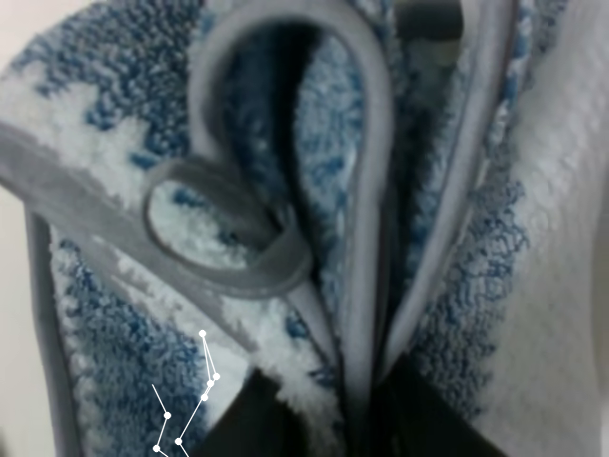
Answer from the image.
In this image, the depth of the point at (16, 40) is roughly 20.7 cm.
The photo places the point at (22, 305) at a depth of 23.7 cm.
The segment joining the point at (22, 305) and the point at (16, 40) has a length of 10.3 cm.
